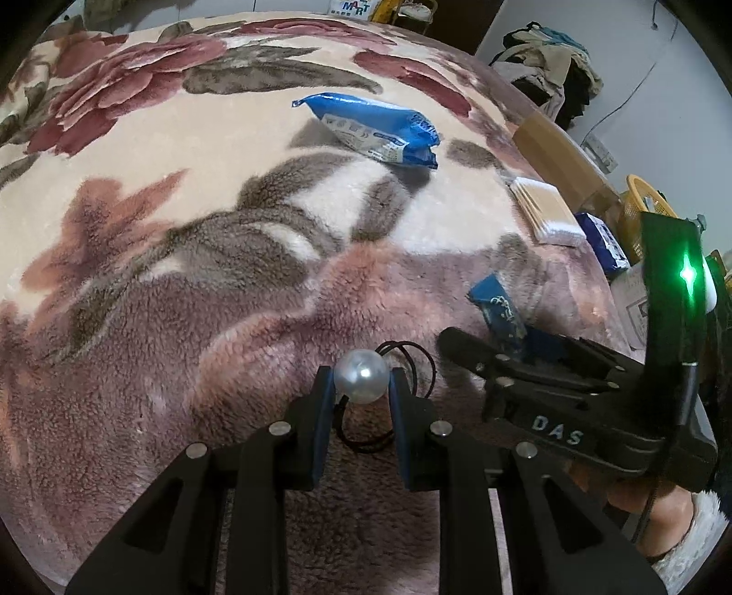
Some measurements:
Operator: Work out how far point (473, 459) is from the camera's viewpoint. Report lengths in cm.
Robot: approx. 6.3 cm
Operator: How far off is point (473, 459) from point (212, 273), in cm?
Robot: approx. 14.0 cm
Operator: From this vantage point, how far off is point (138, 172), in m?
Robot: approx. 0.161 m
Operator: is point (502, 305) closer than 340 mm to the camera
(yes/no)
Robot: yes
